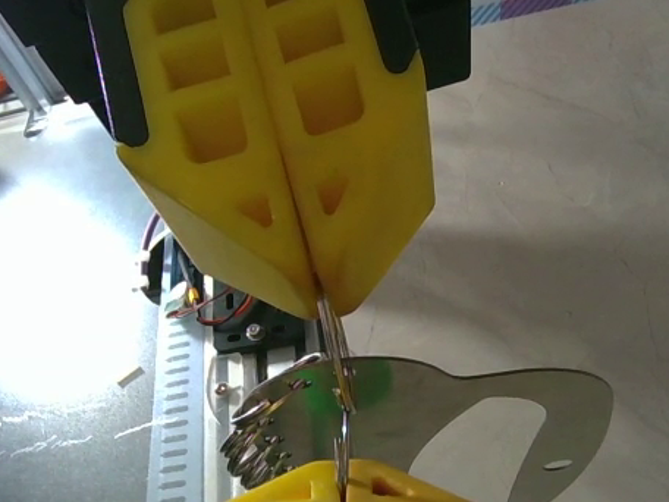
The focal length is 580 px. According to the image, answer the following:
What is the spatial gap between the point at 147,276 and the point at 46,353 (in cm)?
10.1

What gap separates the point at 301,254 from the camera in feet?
0.28

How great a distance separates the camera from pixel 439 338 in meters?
0.42

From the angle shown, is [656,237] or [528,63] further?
[528,63]

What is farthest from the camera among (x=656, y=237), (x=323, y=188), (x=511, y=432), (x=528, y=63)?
(x=528, y=63)

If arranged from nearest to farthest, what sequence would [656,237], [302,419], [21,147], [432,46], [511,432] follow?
[302,419] < [432,46] < [511,432] < [656,237] < [21,147]

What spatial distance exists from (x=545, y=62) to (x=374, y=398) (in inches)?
21.89

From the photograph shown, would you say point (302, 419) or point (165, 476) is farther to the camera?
point (165, 476)

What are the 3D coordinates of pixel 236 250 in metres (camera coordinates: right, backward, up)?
(-0.015, -0.086, 0.000)

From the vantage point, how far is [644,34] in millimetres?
591

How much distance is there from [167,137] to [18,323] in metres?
0.48

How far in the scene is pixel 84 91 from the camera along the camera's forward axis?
0.14 m

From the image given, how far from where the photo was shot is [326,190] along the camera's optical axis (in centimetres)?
8.6

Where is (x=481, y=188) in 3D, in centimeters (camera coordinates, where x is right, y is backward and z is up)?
(12.7, -49.9, 5.3)

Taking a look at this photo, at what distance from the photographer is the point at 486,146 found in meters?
0.53

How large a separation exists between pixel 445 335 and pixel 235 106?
13.79 inches

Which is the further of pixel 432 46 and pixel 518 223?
pixel 518 223

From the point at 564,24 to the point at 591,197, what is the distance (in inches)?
9.83

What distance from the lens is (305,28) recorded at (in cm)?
9.3

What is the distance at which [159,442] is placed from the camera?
402 mm

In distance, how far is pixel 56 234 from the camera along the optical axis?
0.55m

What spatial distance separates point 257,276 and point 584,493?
328 mm

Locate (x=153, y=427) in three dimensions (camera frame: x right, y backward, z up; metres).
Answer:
(-0.131, -0.410, -0.128)
